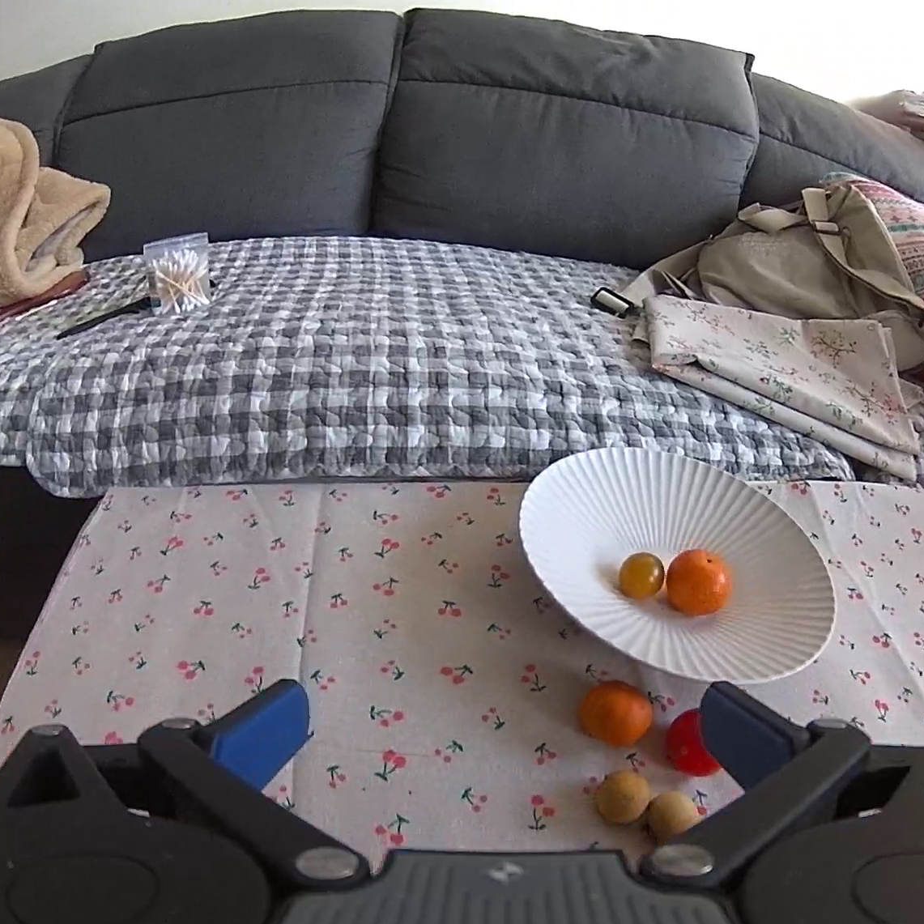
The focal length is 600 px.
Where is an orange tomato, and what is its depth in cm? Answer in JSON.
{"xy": [698, 581], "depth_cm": 36.1}
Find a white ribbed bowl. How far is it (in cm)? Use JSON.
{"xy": [603, 505], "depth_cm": 42.3}
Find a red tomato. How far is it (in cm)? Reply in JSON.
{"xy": [684, 747], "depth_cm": 28.8}
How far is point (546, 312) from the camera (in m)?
0.62
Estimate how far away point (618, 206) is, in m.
0.79
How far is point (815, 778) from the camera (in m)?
0.07
